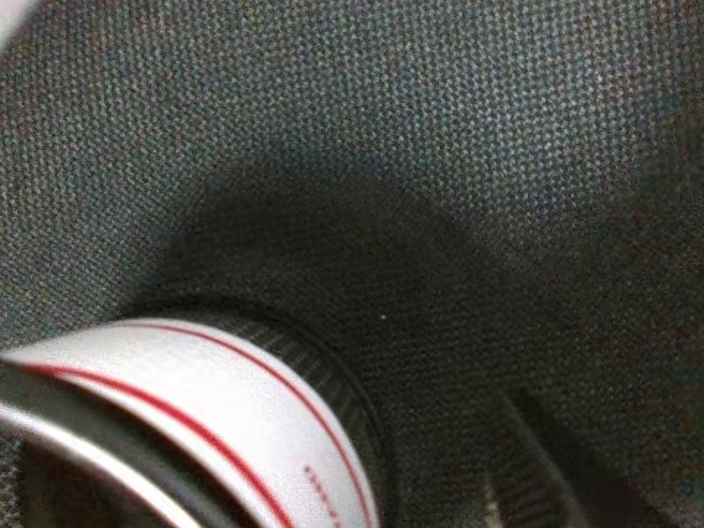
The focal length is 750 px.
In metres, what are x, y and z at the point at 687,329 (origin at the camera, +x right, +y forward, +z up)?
(0.068, 0.154, -0.013)

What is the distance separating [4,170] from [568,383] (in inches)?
5.20

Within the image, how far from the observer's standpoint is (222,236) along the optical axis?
6.58 inches

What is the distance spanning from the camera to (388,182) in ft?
0.529

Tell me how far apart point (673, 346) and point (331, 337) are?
71mm

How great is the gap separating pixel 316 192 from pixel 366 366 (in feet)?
0.129

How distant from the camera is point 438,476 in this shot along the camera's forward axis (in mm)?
163

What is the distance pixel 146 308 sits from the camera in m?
0.169

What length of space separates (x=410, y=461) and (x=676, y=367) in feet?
0.191

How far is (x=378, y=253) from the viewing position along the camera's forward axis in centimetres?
16.2

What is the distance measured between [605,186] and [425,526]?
0.267 ft

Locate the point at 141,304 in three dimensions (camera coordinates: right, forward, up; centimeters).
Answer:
(-4.7, 17.0, -0.9)

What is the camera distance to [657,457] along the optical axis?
15.6 centimetres

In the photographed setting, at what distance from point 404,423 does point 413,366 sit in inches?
0.49

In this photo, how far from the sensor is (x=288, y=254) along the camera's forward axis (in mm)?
165

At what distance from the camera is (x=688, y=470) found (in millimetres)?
155

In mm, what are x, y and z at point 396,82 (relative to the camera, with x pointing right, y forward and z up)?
(9, 160, 39)

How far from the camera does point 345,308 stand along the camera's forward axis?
164 millimetres
